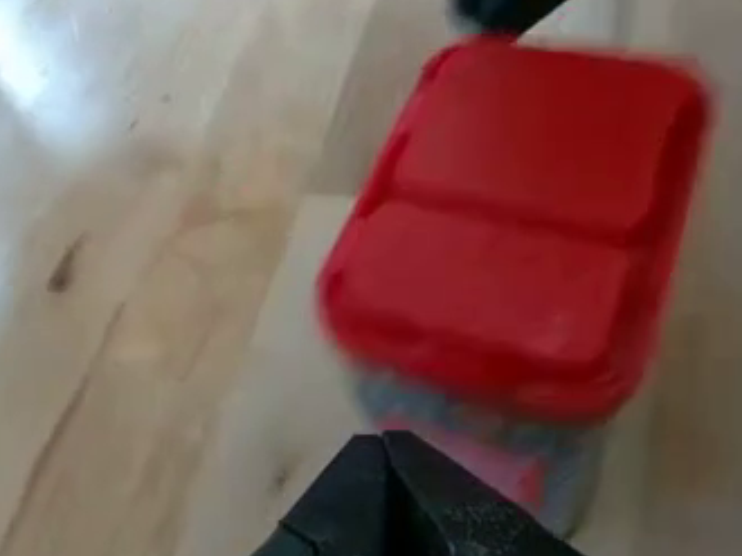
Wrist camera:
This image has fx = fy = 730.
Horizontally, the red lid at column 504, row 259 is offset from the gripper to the right.
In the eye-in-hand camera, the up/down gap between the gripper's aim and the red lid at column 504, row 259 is 1.2 inches up.
